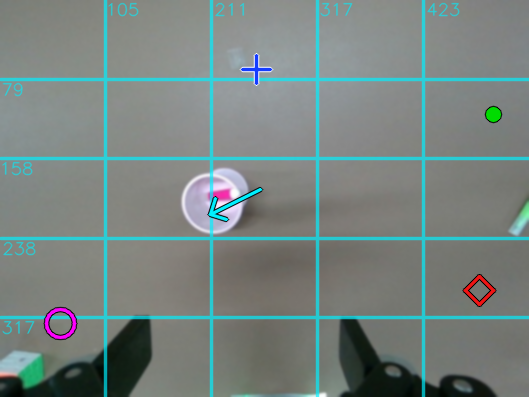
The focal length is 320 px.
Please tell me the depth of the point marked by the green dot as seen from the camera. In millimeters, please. 500 mm
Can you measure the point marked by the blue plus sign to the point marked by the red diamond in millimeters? 549 mm
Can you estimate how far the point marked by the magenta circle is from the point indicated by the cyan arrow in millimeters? 427 mm
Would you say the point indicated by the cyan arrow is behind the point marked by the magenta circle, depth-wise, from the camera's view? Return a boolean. false
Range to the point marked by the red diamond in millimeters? 569 mm
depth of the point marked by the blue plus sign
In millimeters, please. 515 mm
